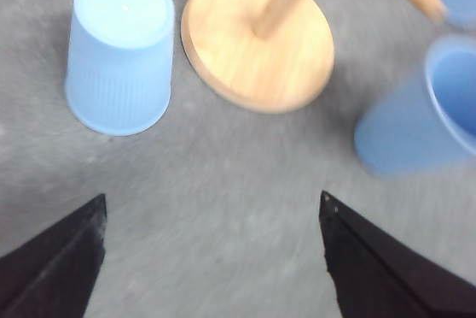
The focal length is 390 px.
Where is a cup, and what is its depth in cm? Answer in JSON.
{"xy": [120, 46], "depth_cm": 22.6}
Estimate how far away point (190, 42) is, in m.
0.35
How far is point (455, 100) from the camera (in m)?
0.32
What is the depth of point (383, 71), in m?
0.40
